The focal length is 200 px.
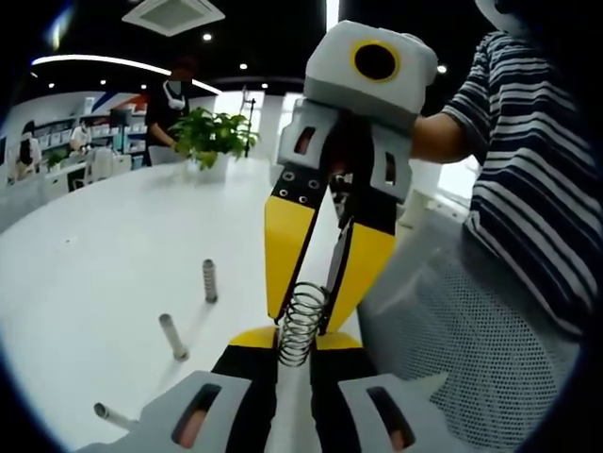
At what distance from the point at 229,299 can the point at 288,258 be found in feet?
0.631

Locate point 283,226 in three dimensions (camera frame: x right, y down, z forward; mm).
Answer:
(-6, -3, 77)

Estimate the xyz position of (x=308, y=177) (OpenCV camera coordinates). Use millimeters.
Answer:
(4, -26, 91)

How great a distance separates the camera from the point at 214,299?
224mm

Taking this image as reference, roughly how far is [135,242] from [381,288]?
433 mm

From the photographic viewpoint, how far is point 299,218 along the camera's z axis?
8.0 cm

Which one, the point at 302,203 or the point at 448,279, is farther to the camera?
the point at 448,279

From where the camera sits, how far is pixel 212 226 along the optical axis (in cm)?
40.1

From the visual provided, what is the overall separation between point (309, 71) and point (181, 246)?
12.99 inches

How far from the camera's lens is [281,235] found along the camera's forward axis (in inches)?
2.99

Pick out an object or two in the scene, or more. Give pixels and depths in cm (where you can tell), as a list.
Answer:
- plant (212, 137): 69.4 cm
- spring (301, 320)
- pins (208, 280): 20.4 cm
- shirt (528, 189)

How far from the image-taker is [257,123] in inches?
167.48

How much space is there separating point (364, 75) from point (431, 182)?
407.4 cm

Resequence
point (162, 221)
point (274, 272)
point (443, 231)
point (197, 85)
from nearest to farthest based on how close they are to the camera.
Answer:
point (274, 272)
point (443, 231)
point (162, 221)
point (197, 85)

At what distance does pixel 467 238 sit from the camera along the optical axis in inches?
6.26

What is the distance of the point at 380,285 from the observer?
25.7 centimetres

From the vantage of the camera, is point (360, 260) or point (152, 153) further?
point (152, 153)

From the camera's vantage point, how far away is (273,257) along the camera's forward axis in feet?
0.243
